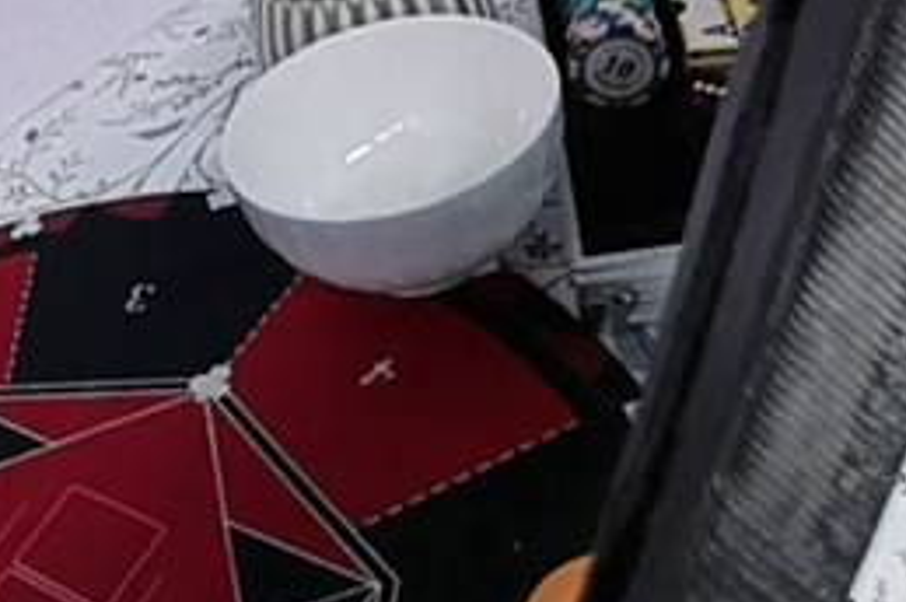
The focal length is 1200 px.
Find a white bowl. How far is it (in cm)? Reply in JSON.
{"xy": [393, 148], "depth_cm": 42.5}
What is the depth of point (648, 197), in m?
0.407
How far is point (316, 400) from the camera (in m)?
0.397
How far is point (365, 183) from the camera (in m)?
0.422
